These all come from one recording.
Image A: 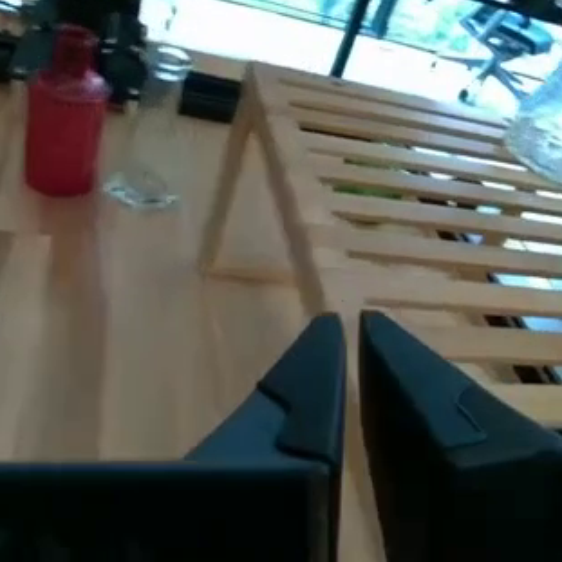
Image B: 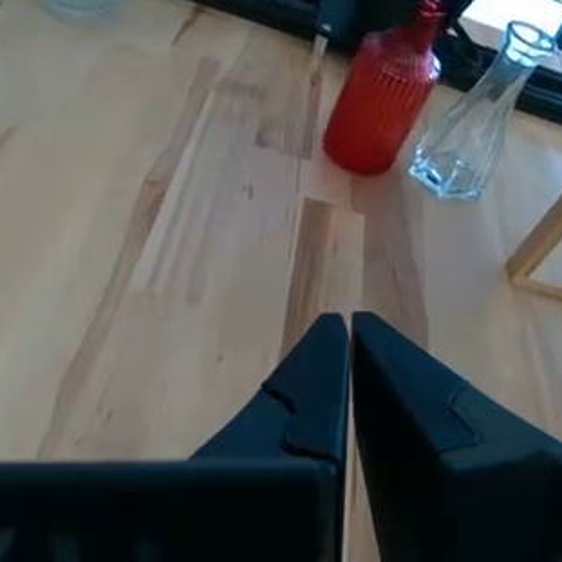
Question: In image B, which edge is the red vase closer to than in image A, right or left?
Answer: right

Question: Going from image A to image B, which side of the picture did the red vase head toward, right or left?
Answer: right

